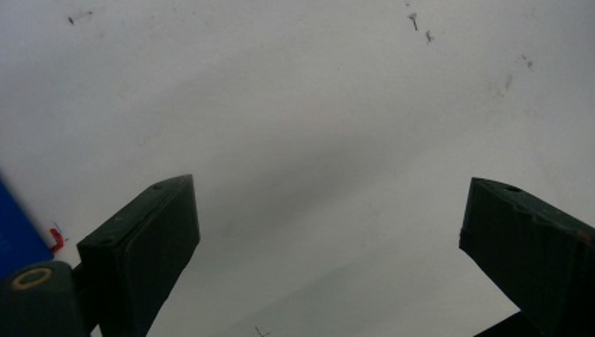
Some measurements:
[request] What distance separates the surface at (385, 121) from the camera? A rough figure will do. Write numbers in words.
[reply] Fourteen centimetres.
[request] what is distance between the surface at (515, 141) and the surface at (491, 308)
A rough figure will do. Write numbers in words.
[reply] Nine centimetres.
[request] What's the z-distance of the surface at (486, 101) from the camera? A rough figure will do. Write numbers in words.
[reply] Fifteen centimetres.
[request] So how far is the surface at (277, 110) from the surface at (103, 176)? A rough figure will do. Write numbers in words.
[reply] Eight centimetres.
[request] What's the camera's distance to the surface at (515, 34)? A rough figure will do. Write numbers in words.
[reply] Fourteen centimetres.
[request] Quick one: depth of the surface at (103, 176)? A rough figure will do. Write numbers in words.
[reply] Thirteen centimetres.
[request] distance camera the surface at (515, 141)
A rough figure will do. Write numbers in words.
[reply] Fifteen centimetres.
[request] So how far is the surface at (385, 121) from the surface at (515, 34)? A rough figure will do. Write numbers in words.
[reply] Eight centimetres.
